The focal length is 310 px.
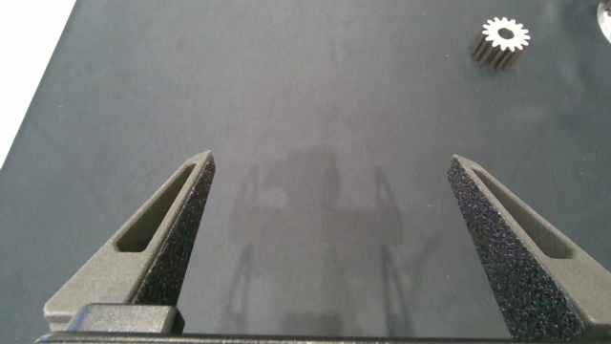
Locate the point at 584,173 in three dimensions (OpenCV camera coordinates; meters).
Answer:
(0.234, 0.002, 0.257)

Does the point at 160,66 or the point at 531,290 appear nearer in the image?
the point at 531,290

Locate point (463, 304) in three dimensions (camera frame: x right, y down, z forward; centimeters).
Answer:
(11.1, 9.3, 21.6)

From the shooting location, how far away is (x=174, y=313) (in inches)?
2.49

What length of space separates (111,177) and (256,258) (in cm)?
14.1

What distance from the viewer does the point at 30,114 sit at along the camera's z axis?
282mm

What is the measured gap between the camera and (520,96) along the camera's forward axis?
11.38 inches

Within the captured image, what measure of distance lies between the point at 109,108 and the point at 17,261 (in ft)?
0.460

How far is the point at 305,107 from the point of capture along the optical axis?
284mm

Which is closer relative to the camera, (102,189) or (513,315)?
(513,315)

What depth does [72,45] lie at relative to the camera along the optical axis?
0.316m

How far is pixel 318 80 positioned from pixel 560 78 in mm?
235

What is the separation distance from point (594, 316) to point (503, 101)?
0.893 ft

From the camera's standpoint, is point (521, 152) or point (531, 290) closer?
point (531, 290)

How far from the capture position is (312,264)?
22.8 cm

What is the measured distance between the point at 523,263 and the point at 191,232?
96mm

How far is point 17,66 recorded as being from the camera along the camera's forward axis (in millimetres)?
305

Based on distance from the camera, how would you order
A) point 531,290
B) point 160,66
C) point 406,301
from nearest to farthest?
point 531,290 < point 406,301 < point 160,66

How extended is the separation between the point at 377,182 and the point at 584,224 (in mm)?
163

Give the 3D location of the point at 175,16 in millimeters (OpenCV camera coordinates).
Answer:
(-140, -167, 332)

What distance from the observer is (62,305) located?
64 millimetres

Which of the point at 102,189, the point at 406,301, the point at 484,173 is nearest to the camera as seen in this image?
the point at 484,173

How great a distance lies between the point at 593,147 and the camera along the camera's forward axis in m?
0.267
